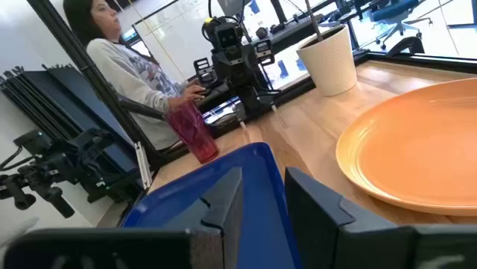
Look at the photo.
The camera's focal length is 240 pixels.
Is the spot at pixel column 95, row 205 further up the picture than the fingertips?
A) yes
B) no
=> B
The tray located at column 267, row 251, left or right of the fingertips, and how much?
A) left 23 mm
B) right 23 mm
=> B
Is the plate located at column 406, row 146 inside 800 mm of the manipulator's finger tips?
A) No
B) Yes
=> B
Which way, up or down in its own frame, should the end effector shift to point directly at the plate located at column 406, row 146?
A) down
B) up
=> A
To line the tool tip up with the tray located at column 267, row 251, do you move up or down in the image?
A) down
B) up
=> A
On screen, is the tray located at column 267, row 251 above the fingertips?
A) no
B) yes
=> A
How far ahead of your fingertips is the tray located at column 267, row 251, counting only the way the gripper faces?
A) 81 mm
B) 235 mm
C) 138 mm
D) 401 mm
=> C
